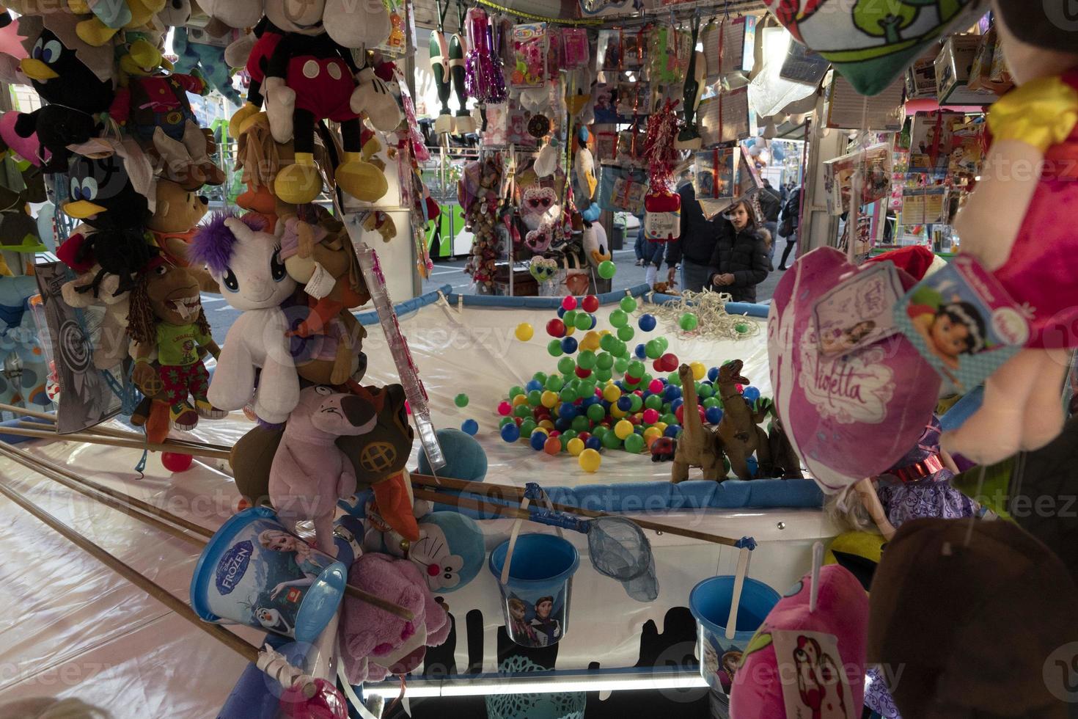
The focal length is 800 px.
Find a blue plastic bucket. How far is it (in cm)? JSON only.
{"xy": [266, 578], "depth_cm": 97.4}
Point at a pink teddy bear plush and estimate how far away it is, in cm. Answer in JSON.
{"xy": [385, 629], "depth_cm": 111.9}
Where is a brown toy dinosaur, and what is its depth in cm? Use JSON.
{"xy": [738, 424], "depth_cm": 160.9}
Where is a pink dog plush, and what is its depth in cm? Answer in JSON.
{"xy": [317, 461], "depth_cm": 111.4}
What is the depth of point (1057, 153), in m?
0.518
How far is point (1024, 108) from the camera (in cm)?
52.1
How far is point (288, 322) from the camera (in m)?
1.087
